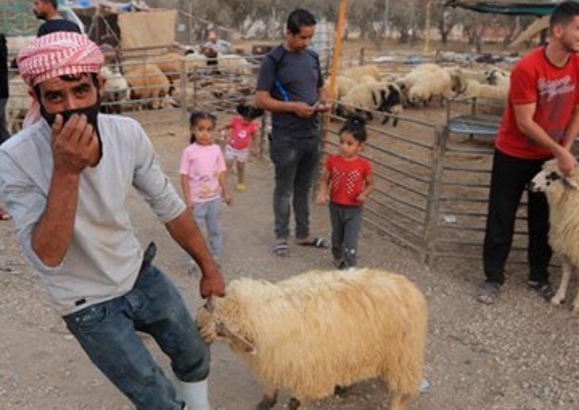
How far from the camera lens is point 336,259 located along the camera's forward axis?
17.0ft

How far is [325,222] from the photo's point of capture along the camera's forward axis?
641cm

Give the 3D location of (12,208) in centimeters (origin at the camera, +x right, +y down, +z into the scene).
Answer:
(-96, 1, 208)

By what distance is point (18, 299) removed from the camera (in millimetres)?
4780

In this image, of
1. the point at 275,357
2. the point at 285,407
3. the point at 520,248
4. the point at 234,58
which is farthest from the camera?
the point at 234,58

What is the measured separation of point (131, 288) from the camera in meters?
2.36

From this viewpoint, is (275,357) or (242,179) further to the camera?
(242,179)

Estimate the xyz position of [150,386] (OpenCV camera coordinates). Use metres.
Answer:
(-0.56, 0.76, 2.37)

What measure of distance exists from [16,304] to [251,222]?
99.3 inches

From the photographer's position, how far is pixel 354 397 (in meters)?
3.39

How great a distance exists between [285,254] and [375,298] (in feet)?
8.59

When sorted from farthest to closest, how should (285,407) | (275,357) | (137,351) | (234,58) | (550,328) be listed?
(234,58) > (550,328) > (285,407) > (275,357) > (137,351)

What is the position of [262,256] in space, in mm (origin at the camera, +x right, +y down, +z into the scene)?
(-239, 520, 5524)

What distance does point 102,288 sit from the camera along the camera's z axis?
89.5 inches

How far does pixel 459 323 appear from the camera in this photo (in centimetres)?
415

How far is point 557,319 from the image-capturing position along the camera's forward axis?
4.11 meters

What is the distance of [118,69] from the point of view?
12.7m

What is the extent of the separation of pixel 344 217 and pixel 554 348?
6.59 ft

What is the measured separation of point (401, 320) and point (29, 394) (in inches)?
93.1

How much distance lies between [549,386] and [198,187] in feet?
10.7

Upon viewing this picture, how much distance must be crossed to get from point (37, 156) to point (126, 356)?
849 millimetres

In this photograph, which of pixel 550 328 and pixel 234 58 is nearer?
pixel 550 328

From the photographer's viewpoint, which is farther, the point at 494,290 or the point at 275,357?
the point at 494,290
